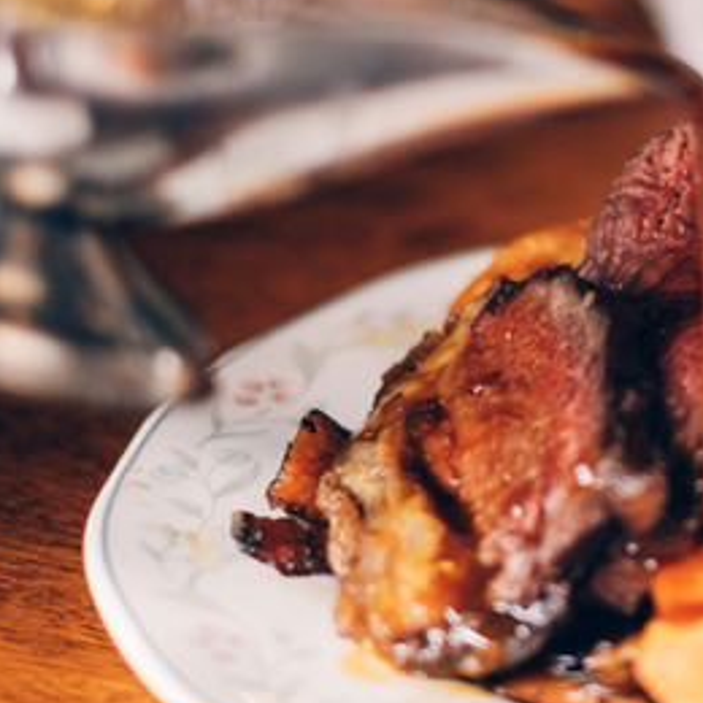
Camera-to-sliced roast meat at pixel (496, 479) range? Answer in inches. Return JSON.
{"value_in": 19.0}
